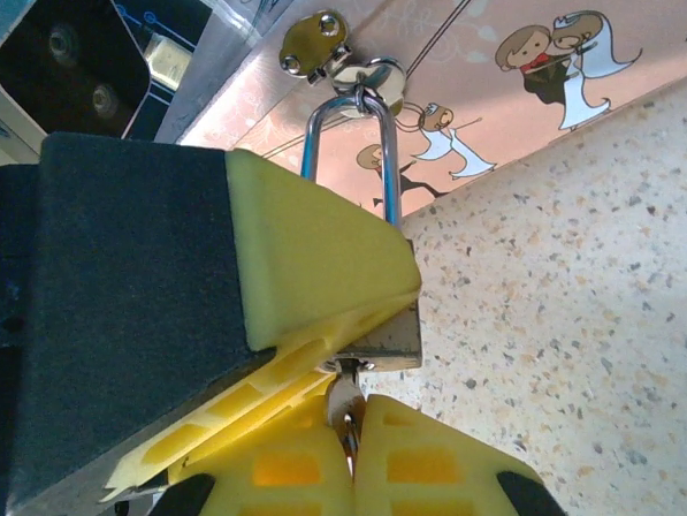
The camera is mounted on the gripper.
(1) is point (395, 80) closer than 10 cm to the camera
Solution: No
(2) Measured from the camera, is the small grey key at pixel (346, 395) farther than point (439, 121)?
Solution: No
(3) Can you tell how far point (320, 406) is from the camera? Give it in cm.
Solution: Maybe 8.7 cm.
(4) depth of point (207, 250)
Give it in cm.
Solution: About 6.6 cm from the camera.
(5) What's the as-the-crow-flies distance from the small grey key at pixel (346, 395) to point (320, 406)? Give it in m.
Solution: It comes to 0.006 m.
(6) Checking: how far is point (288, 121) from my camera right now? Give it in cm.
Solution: Approximately 14.8 cm.
